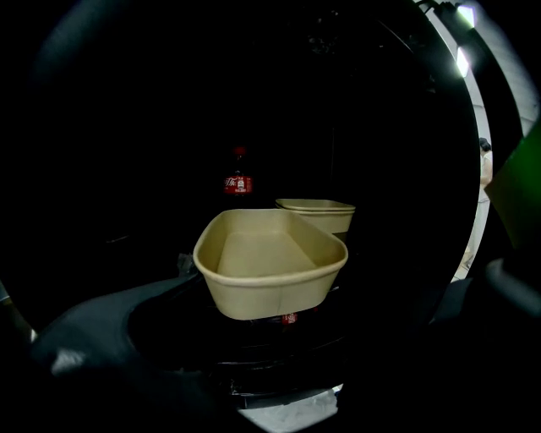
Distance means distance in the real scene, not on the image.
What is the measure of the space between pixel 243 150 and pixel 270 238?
0.163 m

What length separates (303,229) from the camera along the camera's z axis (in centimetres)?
15.5

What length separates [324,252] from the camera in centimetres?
12.2

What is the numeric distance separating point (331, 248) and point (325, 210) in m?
0.109

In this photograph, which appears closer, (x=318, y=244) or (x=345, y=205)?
(x=318, y=244)

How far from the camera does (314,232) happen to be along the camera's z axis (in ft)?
0.449

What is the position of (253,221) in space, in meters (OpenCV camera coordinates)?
(-0.028, 0.011, 0.192)

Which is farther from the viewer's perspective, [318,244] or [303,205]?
[303,205]

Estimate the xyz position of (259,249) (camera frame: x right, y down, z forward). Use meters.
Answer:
(-0.016, 0.044, 0.158)

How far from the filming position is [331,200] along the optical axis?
0.322 meters

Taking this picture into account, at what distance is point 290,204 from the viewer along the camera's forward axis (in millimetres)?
306

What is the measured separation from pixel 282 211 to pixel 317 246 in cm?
8.1

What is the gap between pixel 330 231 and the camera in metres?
0.233

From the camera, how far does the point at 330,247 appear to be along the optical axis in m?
0.116

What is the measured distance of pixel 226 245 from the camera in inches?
6.18

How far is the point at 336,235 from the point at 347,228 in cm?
3.1

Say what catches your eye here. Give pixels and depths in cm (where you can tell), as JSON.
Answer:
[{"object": "open tan container", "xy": [271, 271]}, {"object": "cola bottle", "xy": [238, 183], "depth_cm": 21.2}]
